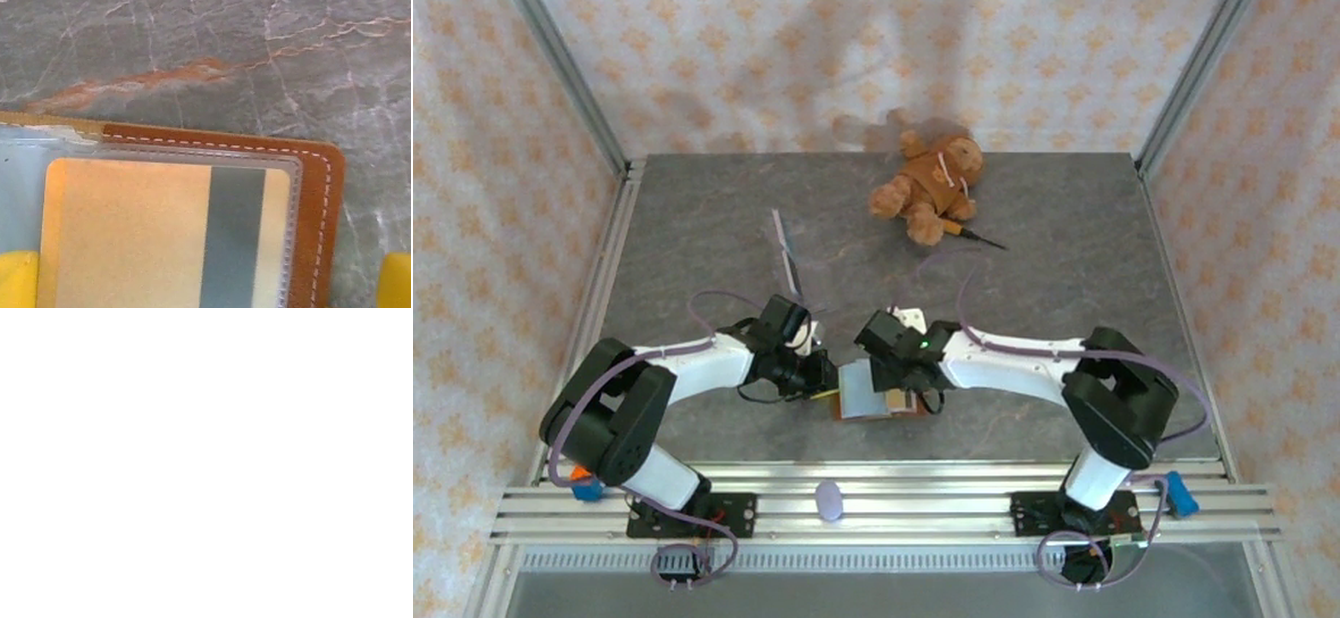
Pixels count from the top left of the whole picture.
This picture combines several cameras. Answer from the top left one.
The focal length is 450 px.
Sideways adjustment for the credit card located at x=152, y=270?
1.4 centimeters to the left
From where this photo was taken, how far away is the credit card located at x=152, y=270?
9.9 centimeters
